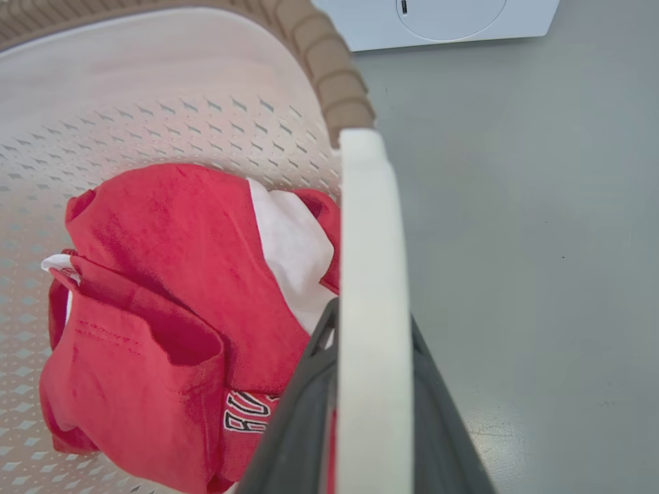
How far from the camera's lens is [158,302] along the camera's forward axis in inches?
7.30

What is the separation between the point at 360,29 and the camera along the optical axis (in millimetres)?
347

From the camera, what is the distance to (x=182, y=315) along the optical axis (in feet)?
0.595

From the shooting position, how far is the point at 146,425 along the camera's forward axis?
171 millimetres

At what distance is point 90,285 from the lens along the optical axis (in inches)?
7.77

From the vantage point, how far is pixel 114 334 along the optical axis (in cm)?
18.2

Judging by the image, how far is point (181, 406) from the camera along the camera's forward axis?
0.162m

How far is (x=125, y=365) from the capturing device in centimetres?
17.8

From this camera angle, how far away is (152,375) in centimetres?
16.9
